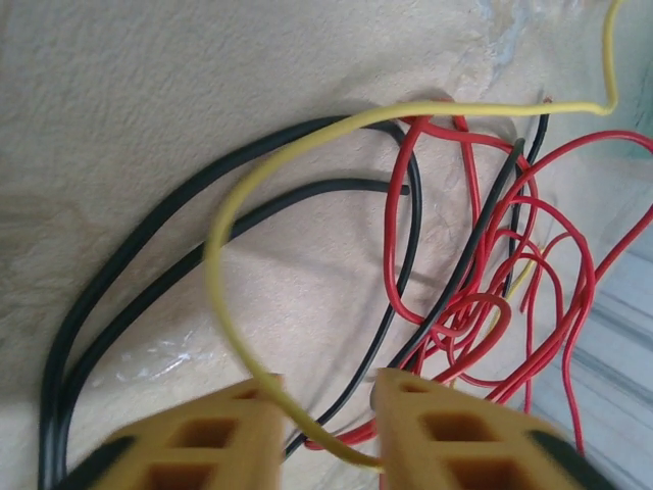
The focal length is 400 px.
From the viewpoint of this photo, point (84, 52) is six centimetres away.
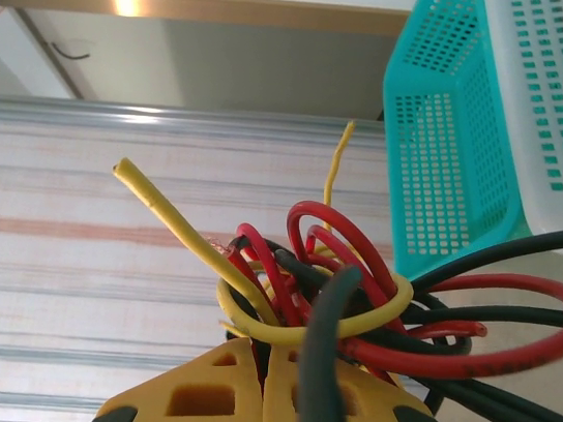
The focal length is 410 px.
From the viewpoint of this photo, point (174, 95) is three hundred thirty-nine centimetres away.
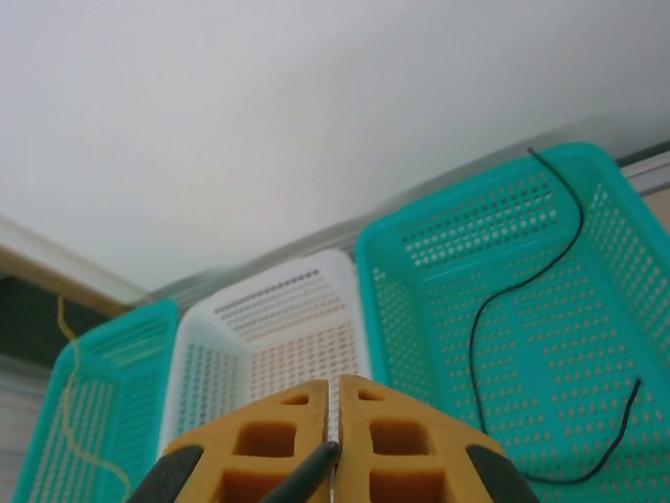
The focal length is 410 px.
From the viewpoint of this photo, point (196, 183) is fifty-two centimetres away.
